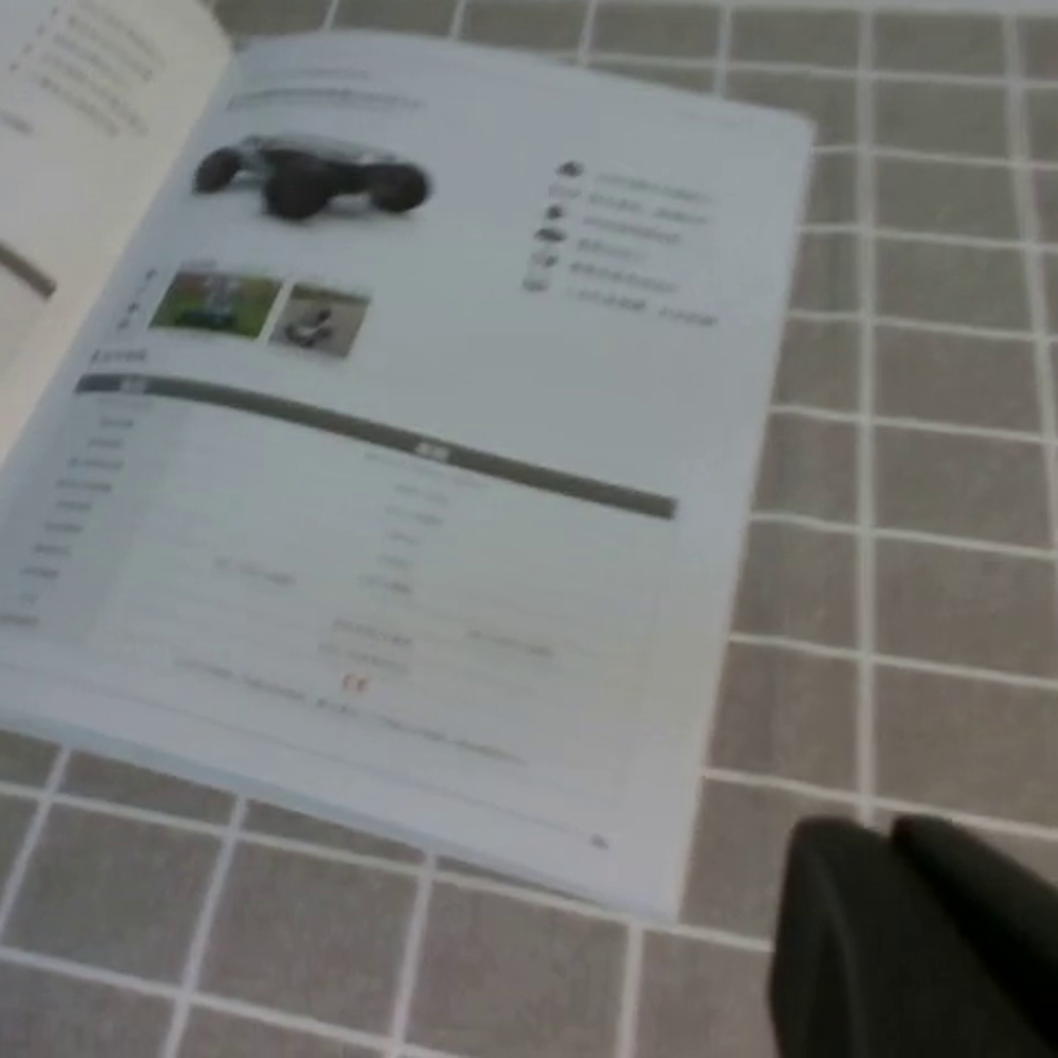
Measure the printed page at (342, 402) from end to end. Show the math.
Physical size: about 20.6 cm
Edge pixels: (88, 327), (744, 522)
Size in the image = sqrt((744 - 88)^2 + (522 - 327)^2) = 684 px
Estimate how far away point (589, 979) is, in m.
0.301
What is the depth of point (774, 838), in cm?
31.4
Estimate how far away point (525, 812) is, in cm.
32.0
